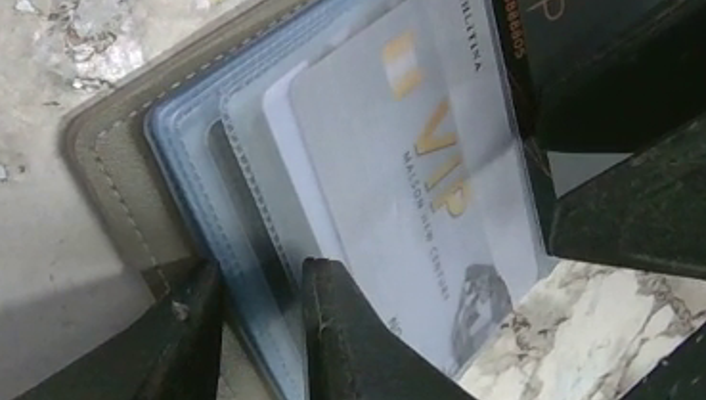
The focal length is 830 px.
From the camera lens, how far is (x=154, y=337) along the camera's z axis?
102mm

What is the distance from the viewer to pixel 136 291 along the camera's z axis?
0.145m

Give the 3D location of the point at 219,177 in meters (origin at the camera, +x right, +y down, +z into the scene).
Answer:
(-0.023, -0.004, 0.140)

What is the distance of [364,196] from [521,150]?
4.8cm

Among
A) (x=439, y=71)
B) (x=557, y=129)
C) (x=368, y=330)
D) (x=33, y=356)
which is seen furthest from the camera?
(x=557, y=129)

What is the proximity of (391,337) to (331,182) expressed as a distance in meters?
0.052

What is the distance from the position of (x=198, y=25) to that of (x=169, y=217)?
33 mm

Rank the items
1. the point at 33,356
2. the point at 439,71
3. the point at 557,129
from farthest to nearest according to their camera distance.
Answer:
the point at 557,129 > the point at 439,71 > the point at 33,356

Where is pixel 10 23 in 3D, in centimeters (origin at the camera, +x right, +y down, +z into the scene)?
(-5.1, -2.6, 11.9)

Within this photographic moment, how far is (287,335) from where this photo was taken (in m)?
0.157

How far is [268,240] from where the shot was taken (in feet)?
0.485

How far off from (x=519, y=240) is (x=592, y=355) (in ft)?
0.258

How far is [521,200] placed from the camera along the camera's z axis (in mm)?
192

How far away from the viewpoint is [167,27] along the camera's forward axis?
136 mm

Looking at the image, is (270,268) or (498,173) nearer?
(270,268)

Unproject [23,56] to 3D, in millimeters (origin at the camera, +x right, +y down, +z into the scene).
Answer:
(-50, -22, 121)

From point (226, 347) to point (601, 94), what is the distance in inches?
3.81

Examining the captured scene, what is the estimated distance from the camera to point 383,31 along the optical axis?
153mm

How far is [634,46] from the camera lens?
0.580ft

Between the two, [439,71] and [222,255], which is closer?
[222,255]

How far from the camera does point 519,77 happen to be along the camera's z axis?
0.598 ft
